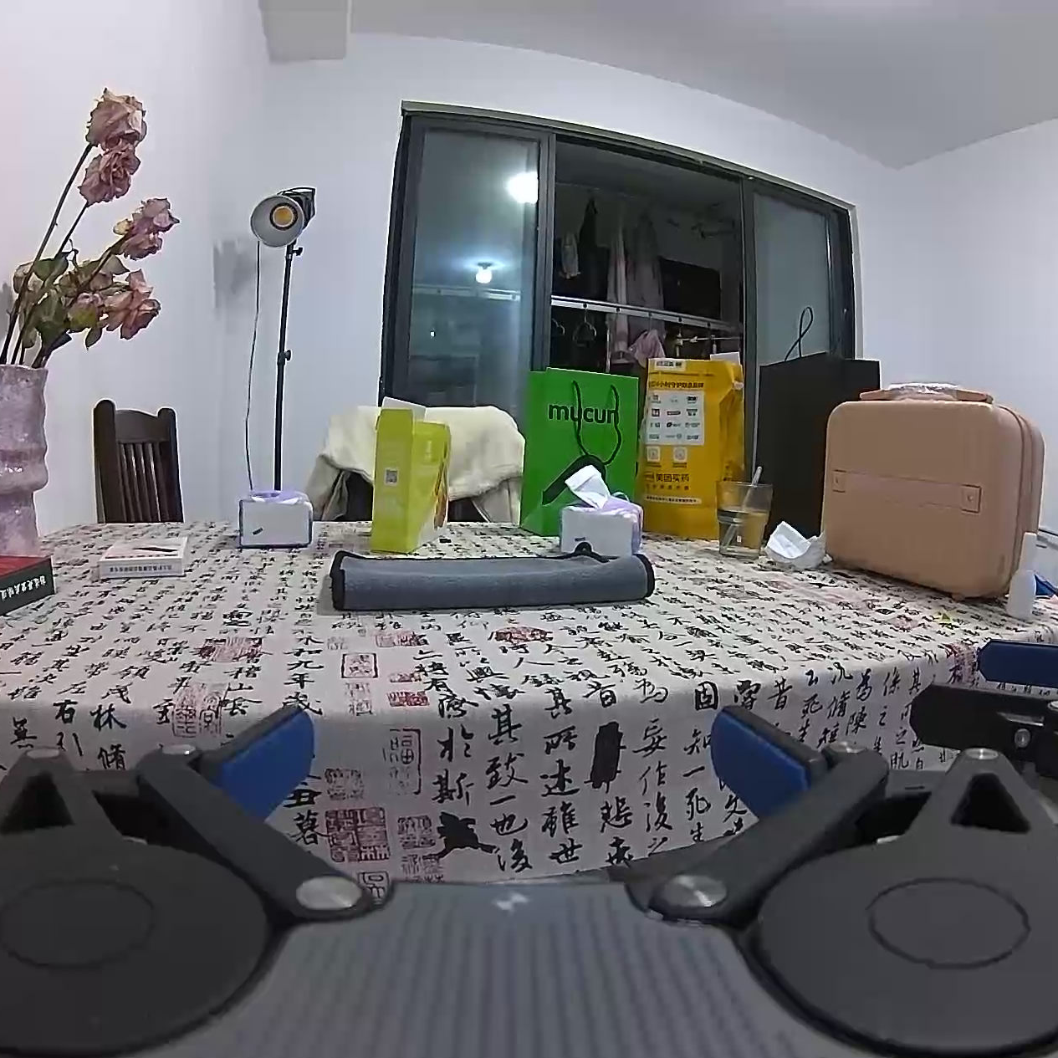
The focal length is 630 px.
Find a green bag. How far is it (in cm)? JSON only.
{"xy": [580, 416], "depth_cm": 99.5}
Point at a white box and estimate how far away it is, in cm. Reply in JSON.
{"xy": [273, 518], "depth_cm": 78.8}
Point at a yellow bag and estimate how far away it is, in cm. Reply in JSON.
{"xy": [695, 398], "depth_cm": 101.3}
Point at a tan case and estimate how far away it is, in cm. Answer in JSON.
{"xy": [932, 488], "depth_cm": 63.6}
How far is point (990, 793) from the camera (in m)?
0.070
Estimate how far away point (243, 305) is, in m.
1.937
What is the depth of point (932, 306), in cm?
261.3
